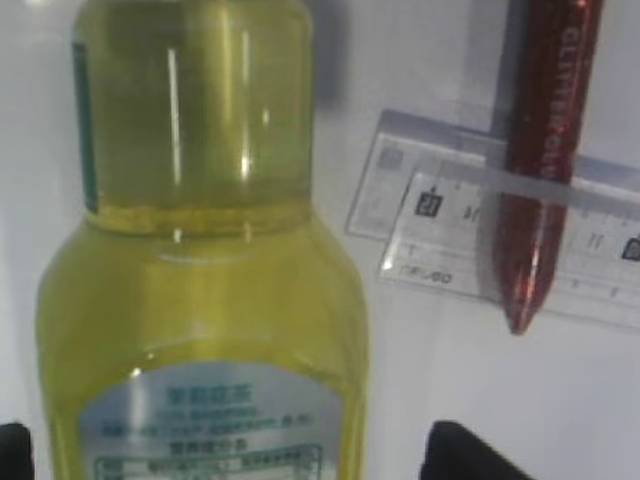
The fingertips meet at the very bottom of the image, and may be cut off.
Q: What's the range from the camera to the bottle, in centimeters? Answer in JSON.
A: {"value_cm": 11.0}
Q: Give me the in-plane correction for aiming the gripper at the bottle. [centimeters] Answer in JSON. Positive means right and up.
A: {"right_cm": -0.5, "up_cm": 2.8}
